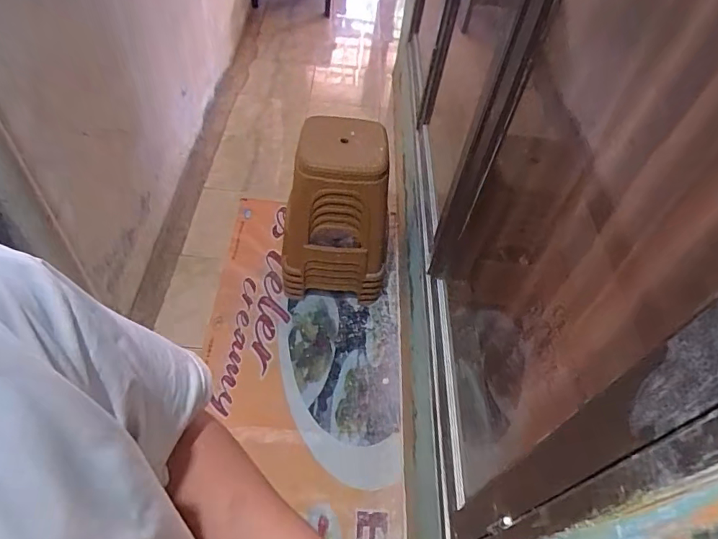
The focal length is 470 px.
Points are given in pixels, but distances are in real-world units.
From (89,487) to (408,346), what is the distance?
1.281 metres

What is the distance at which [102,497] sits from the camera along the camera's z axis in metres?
0.254

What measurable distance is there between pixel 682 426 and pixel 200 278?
157.2 cm

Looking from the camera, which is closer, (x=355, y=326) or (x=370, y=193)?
(x=370, y=193)

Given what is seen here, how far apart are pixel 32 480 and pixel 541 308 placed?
64.26 inches

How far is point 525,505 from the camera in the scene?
0.647 metres

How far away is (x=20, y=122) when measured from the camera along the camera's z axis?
96.6cm

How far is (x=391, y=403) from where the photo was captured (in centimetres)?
152.0

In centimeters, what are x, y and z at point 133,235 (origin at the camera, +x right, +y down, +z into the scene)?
(-73.3, -10.9, 152.1)

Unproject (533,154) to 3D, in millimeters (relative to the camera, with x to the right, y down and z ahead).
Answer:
(500, -329, 1337)

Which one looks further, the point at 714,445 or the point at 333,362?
the point at 333,362

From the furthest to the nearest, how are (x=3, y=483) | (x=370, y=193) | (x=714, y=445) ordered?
(x=370, y=193)
(x=714, y=445)
(x=3, y=483)

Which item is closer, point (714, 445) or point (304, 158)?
point (714, 445)

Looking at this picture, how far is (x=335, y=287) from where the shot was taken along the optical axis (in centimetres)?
166.6

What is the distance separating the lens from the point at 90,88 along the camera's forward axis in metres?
1.271

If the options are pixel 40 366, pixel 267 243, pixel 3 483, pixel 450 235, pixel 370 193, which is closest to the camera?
pixel 3 483

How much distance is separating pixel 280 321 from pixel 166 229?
0.597 meters

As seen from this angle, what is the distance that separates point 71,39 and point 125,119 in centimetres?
22.9

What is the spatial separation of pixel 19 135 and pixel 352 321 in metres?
1.098

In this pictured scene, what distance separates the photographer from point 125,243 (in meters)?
1.473

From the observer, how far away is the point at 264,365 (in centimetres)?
154.5

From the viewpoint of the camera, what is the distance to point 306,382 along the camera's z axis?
1.517m

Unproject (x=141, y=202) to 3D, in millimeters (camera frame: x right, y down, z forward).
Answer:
(-702, -218, 1509)
